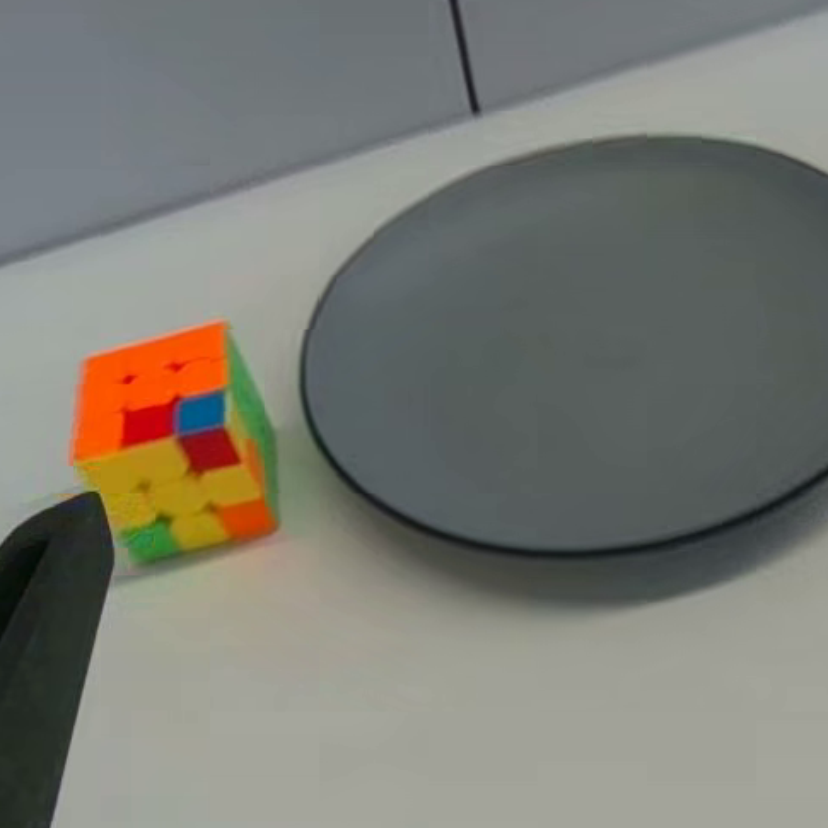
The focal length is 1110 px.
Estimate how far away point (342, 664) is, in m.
0.360
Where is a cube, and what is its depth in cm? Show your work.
Pixel: (174, 444)
Endpoints: (143, 341), (200, 549)
Size in pixels = √((200 - 143)² + (549 - 341)²) = 216 px
True size ≈ 7.7 cm
Distance from the camera = focal length · true size / size in pixels = 1110 · 7.7 / 216 = 39.6 cm
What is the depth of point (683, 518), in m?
0.350
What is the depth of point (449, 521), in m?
0.361
